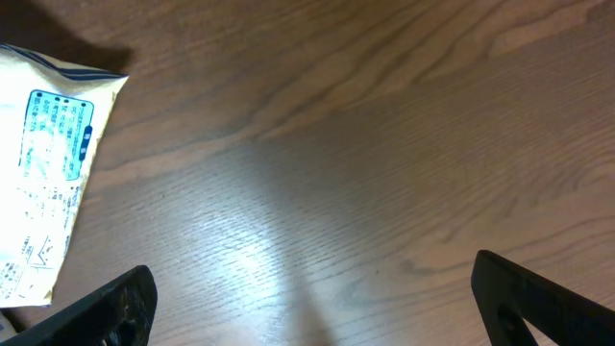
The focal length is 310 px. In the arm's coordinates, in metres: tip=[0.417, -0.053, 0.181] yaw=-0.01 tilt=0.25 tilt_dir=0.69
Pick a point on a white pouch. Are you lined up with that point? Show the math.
White pouch: pixel (59, 94)
Spot straight below the gripper: (264, 155)
Gap right in the image ≈ -0.132 m
Gap up in the image ≈ 0.052 m
Image right, in the arm's axes = (cos(yaw), sin(yaw)) = (cos(-0.01), sin(-0.01)) = (1.000, -0.010)
Image up, in the arm's axes = (-sin(yaw), cos(yaw)) = (0.010, 1.000)
Move = gap right * image right + gap up * image up = -0.132 * (1.000, -0.010) + 0.052 * (0.010, 1.000) = (-0.131, 0.053) m
Goal = tip + move = (0.417, -0.053) + (-0.131, 0.053) = (0.286, 0.000) m
Distance to move = sqrt((-0.131)^2 + 0.053^2) = 0.141 m
Lined up (within 0.02 m)? 0.141 >= 0.02, so no
